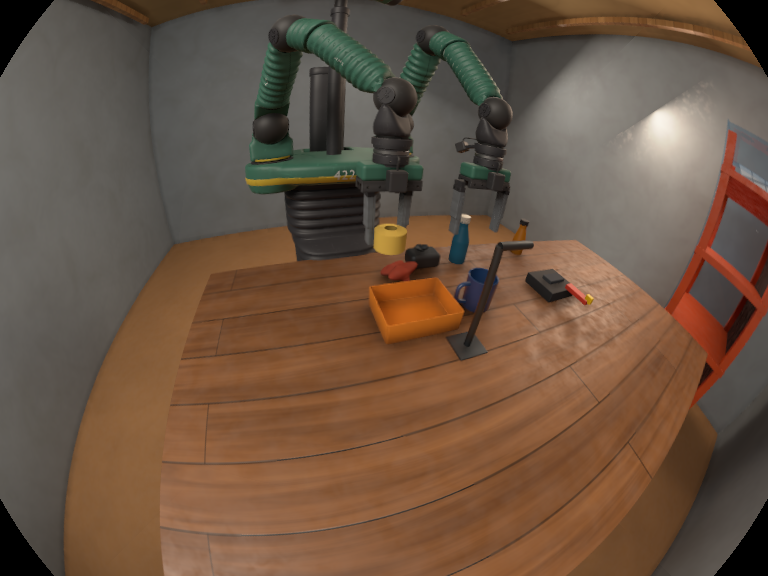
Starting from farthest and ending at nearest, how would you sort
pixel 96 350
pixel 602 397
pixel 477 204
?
pixel 477 204, pixel 96 350, pixel 602 397

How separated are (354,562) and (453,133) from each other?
3.461 meters

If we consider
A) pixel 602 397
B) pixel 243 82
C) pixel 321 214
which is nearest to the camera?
pixel 602 397

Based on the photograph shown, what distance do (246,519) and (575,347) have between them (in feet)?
2.527

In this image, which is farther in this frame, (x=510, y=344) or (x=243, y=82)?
(x=243, y=82)

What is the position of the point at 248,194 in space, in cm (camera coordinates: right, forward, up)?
(-145.9, 246.3, 100.7)

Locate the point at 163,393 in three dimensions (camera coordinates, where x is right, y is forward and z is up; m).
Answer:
(-1.217, 1.014, -0.582)

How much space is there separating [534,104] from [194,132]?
3.738 m

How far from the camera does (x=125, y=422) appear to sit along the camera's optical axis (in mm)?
794

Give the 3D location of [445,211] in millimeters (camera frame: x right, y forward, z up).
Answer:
(816, 3341, 1016)

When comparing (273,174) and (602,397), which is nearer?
(602,397)

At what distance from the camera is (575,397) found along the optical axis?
422 millimetres

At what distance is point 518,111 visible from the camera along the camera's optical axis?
2.470 metres

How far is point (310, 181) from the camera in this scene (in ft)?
2.132

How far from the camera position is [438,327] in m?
0.559

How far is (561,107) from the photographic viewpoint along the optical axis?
188.1cm

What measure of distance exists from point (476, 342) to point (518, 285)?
0.327 meters

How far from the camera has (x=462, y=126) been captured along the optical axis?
8.829 ft

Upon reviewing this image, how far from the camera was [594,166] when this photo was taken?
176.8 centimetres

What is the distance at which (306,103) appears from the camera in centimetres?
210.8

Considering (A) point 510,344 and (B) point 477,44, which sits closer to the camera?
(A) point 510,344

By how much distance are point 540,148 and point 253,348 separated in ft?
10.710

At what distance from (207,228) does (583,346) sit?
10.844ft
